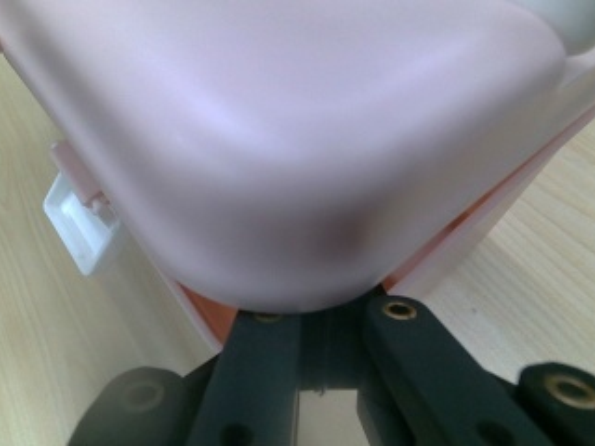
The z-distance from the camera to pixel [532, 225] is 247 mm.
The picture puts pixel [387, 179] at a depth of 72 mm.
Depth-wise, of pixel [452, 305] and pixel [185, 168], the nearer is pixel [185, 168].
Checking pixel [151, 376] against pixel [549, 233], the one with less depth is pixel [151, 376].
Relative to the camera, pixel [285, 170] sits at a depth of 66 mm.
